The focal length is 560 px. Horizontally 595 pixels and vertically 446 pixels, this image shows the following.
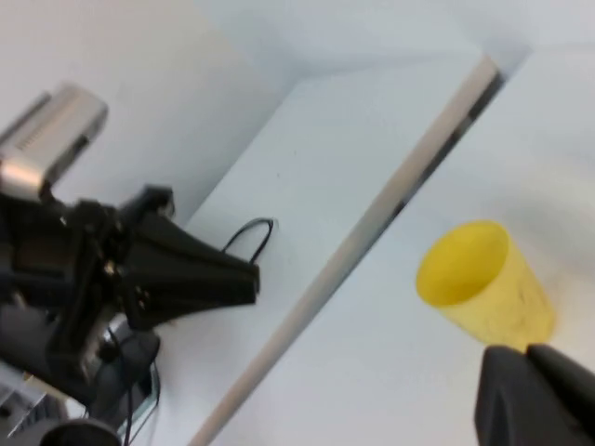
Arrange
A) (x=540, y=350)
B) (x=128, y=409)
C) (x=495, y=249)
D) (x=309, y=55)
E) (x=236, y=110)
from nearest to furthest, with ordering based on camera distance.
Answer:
1. (x=540, y=350)
2. (x=495, y=249)
3. (x=128, y=409)
4. (x=309, y=55)
5. (x=236, y=110)

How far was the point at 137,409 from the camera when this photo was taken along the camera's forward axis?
82.9 centimetres

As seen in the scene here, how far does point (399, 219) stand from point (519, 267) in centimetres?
28.7

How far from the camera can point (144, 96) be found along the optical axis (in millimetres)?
1200

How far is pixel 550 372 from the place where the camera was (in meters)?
0.10

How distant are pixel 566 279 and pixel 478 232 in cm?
9.8

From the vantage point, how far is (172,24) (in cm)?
118.2

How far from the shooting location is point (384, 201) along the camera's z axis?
0.76 metres

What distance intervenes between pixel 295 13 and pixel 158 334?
60.3 centimetres

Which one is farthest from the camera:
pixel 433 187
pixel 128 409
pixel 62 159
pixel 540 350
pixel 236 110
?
pixel 236 110

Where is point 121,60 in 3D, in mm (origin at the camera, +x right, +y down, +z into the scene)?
(-357, -358, 1164)

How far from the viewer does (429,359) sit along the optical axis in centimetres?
50.6

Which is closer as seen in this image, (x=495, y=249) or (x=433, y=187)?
(x=495, y=249)

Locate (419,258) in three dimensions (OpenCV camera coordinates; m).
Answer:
(0.133, 0.025, 0.605)

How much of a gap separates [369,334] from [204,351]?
1.033 ft

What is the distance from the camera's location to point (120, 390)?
2.820 ft

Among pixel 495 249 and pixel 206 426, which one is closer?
pixel 495 249

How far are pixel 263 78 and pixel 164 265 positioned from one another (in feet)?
3.45

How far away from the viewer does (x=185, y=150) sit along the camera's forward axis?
126.5cm

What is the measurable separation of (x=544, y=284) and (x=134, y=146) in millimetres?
959

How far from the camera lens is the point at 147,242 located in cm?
32.2

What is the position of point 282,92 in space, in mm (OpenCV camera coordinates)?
(-32, -334, 1321)

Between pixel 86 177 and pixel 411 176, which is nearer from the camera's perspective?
pixel 411 176
